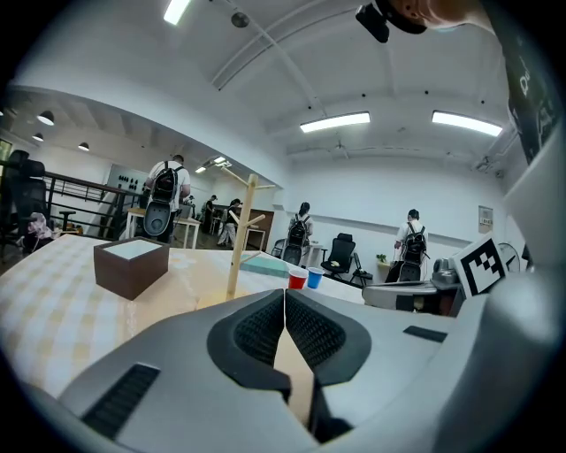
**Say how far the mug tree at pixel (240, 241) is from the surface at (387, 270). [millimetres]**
3726 mm

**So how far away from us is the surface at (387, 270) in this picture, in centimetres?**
270.3 cm

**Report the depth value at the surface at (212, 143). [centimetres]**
236.7 cm

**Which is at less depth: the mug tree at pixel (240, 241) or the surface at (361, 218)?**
the mug tree at pixel (240, 241)

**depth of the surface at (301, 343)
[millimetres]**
80 mm

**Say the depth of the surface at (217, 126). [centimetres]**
232.4 cm

